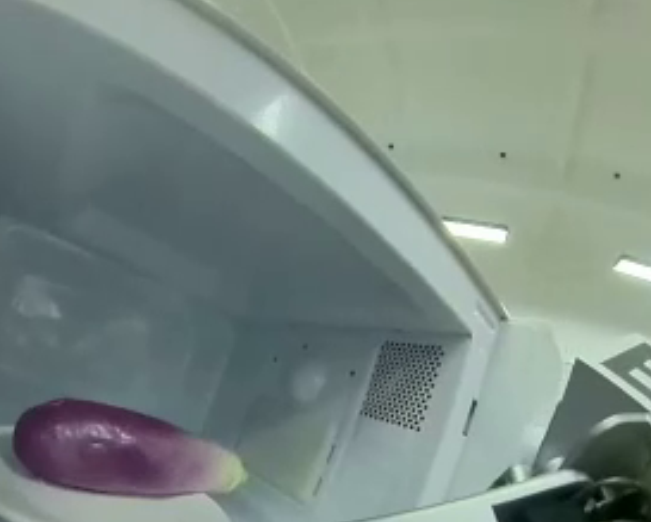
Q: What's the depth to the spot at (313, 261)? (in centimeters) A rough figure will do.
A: 21 centimeters
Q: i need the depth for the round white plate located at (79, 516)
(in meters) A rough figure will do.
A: 0.10 meters
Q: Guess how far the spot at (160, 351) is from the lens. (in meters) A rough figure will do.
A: 0.34 meters
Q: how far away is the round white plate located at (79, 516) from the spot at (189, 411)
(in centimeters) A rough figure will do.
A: 26 centimeters
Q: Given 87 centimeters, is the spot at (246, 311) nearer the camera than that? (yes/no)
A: Yes
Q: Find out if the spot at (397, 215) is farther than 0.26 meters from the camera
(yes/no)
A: No
